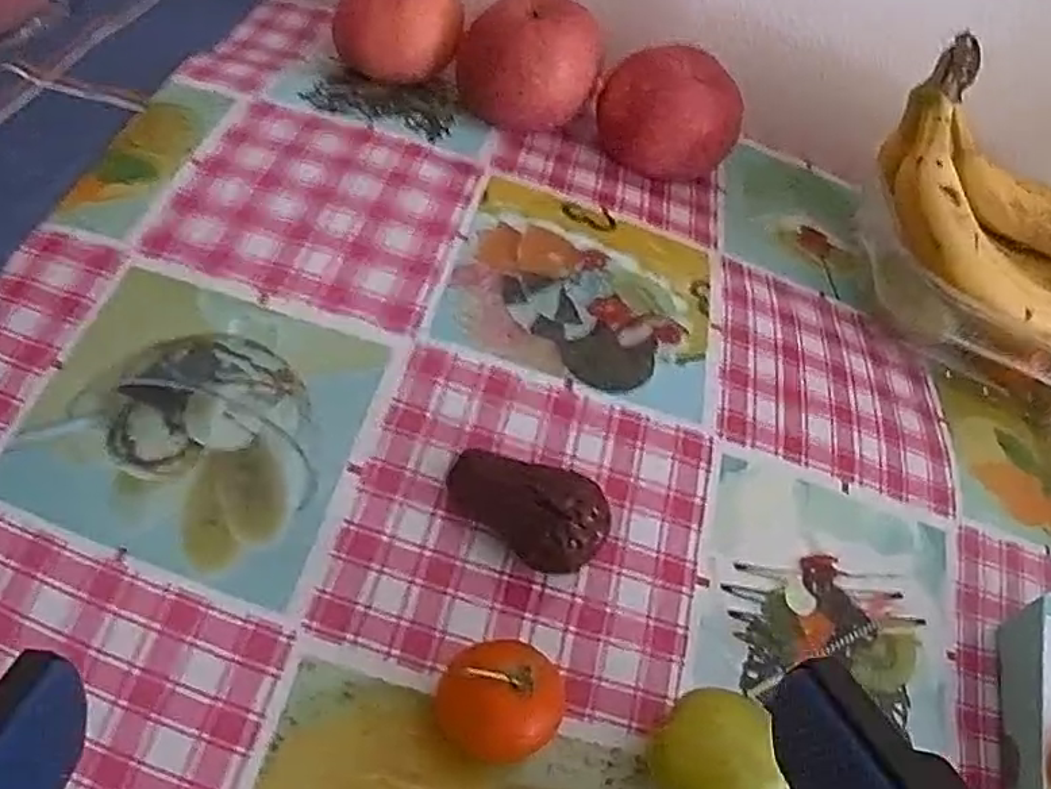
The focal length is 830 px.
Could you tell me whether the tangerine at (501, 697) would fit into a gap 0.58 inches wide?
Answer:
Nope.
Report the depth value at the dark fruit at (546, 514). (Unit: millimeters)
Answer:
Approx. 255 millimeters.
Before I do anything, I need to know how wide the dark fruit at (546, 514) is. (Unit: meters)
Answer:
Approx. 0.03 meters.
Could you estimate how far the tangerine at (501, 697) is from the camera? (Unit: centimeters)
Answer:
Approx. 22 centimeters.
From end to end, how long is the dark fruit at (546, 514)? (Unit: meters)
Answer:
Approx. 0.05 meters.
